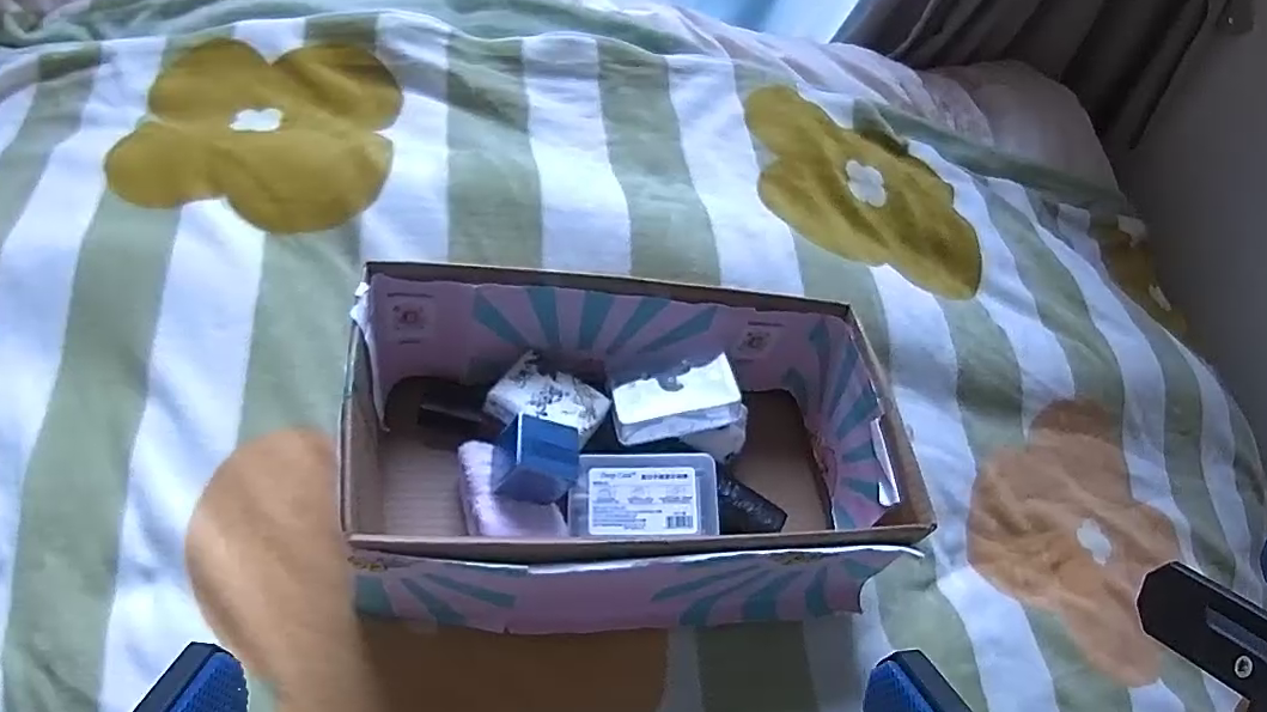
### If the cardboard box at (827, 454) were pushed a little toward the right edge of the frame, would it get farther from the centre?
yes

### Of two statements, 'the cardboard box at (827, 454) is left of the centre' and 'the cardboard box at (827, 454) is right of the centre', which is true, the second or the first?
the second

